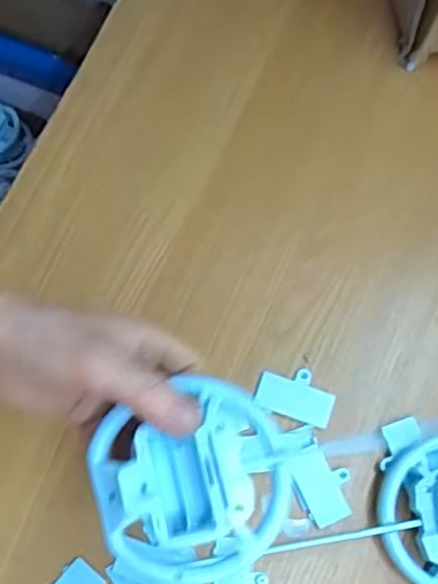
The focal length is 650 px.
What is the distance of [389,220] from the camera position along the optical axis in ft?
1.731

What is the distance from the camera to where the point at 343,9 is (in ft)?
1.982

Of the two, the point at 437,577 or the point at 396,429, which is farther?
the point at 396,429

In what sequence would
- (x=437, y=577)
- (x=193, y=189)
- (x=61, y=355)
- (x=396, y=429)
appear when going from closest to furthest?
(x=61, y=355), (x=437, y=577), (x=396, y=429), (x=193, y=189)

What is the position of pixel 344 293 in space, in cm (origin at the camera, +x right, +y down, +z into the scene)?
(9.0, 0.4, 49.2)

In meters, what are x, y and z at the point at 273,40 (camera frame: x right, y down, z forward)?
(0.041, -0.200, 0.587)

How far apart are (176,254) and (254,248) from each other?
0.057 meters

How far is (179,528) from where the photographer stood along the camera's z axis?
0.300m

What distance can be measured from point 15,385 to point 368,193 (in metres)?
0.324

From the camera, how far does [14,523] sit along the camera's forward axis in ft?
1.301

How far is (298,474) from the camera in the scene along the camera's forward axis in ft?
1.409

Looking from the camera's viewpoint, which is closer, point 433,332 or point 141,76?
point 433,332

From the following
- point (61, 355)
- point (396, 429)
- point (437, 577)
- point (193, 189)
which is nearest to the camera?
point (61, 355)

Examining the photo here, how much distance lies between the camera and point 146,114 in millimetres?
530

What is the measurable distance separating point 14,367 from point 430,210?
0.351 m

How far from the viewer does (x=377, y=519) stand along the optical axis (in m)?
0.417

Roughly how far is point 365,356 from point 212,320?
0.365 feet

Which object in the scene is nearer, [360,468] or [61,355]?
[61,355]

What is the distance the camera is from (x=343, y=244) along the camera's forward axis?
510 mm

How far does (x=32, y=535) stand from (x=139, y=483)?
0.442 ft

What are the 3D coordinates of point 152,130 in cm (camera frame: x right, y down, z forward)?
(-5.3, -12.0, 52.4)

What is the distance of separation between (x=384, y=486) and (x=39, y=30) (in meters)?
0.781

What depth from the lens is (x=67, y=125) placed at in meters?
0.512
